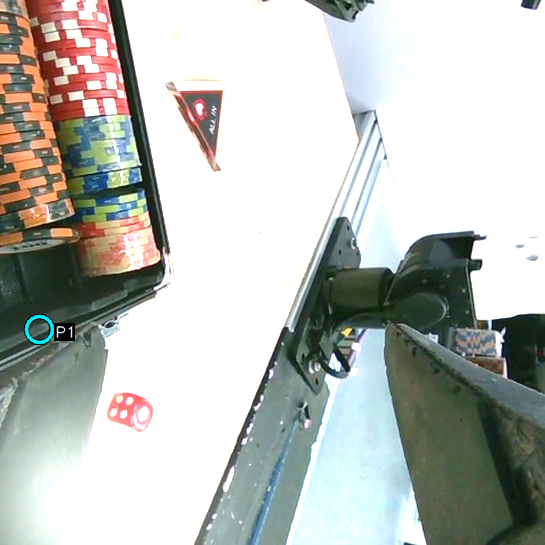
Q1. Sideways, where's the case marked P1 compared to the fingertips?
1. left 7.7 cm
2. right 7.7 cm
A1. 1. left 7.7 cm

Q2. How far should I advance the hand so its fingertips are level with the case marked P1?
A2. 2.0 cm

